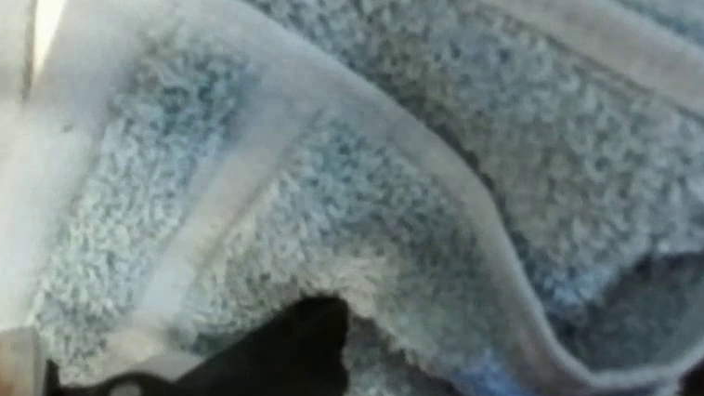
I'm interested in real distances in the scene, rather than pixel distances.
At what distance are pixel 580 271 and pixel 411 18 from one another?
0.176 feet

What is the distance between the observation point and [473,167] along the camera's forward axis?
0.123 meters

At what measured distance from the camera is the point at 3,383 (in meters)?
0.097

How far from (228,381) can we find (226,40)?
57mm

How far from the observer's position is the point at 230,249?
133 millimetres

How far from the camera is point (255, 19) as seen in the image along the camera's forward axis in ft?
0.388

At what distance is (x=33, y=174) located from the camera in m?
0.133

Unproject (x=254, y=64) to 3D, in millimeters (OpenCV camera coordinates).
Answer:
(-17, -24, 120)

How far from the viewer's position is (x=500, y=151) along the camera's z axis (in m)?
0.120

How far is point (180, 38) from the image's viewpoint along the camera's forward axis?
12.0 centimetres

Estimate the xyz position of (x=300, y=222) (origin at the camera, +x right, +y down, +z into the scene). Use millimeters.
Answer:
(-10, 5, 128)

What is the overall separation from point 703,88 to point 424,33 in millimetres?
47

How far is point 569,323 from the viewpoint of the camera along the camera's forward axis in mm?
126

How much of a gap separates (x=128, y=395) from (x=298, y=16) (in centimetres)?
6.7

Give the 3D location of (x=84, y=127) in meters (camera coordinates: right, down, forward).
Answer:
(-0.050, -0.013, 0.129)

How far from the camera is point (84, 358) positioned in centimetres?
14.4

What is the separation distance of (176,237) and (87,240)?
0.017 m

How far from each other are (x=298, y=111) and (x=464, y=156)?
31mm

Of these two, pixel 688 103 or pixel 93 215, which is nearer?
pixel 688 103
